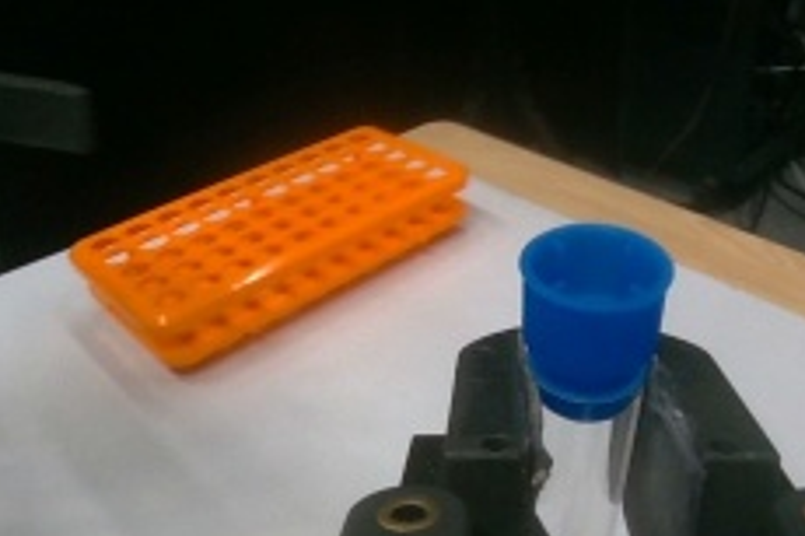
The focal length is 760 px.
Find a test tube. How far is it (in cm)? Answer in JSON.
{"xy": [600, 271], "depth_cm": 7.3}
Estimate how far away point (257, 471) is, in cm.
38.7
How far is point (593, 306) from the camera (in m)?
0.069
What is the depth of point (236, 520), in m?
0.364
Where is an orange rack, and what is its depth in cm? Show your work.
Location: (201, 271)
Opposite edges: (114, 313), (459, 165)
Apparent span = √((459 - 114)² + (313 - 165)²) = 375 px
Real span ≈ 24.3 cm
Depth = focal length × real span / apparent span = 760 × 24.3 / 375 = 49.2 cm
